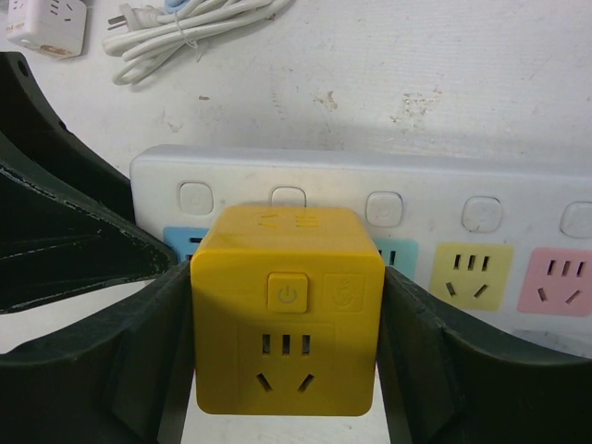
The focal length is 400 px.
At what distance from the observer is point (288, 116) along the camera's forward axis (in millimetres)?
330

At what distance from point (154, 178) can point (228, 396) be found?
9.9 centimetres

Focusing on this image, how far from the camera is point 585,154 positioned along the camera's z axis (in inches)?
9.39

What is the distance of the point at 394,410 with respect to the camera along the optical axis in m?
0.11

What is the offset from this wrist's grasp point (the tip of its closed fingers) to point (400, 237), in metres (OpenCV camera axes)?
(0.049, -0.011, 0.026)

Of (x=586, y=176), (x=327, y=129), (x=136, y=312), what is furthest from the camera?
(x=327, y=129)

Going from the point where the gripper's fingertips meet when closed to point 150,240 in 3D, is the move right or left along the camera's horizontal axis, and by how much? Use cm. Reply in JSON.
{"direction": "left", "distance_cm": 6.3}

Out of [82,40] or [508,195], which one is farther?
[82,40]

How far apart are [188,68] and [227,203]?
25.4 cm

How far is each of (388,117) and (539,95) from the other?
9.6 cm

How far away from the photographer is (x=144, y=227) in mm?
187

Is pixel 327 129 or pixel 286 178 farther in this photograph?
pixel 327 129

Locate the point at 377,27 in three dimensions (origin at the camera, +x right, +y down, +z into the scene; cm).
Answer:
(6.1, -14.6, 29.9)

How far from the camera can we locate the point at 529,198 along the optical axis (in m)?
0.16

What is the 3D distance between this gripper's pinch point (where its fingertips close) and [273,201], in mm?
40

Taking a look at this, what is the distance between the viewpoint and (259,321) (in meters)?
0.12

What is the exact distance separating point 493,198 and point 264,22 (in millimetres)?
265

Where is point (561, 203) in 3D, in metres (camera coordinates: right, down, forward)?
(0.108, -0.008, 0.162)

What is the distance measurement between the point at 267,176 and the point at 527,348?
0.12m

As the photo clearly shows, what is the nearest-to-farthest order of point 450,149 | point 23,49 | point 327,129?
point 450,149 → point 327,129 → point 23,49

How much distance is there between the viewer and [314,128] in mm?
318

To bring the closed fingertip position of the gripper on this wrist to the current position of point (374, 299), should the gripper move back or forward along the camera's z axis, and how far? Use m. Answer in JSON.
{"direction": "back", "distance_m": 0.028}

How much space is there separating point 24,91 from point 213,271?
0.14m

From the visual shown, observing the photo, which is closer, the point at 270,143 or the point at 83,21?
the point at 270,143

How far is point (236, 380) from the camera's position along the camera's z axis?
0.410ft

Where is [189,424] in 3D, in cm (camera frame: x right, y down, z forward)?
(-9.6, 18.2, 36.0)

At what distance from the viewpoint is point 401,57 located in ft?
0.95
